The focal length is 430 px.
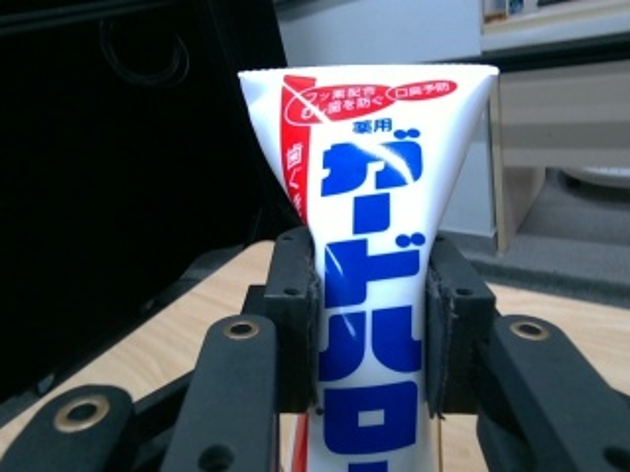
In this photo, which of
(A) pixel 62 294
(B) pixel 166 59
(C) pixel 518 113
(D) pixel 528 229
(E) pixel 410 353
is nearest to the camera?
(E) pixel 410 353

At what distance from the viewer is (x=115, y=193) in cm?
133.0

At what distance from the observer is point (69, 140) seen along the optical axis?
120.0cm

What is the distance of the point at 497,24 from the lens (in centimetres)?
110.9

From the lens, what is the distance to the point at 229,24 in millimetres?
1366

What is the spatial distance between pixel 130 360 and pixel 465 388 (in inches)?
18.03

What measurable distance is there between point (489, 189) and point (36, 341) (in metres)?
1.426

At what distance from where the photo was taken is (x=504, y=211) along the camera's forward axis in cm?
135.9

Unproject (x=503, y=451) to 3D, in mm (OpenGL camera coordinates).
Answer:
(28, -32, -62)

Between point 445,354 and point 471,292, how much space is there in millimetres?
12

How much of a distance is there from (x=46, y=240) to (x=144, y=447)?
53.26 inches

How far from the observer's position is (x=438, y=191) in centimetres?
8.7

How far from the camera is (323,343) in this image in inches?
3.37

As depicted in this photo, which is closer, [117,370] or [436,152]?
[436,152]

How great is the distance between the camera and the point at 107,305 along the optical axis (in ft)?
4.555

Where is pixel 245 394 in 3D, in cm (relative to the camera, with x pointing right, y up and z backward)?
(-0.9, -2.1, -5.6)

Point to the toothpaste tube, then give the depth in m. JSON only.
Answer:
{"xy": [369, 256], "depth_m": 0.086}

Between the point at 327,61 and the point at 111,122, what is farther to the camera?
the point at 327,61
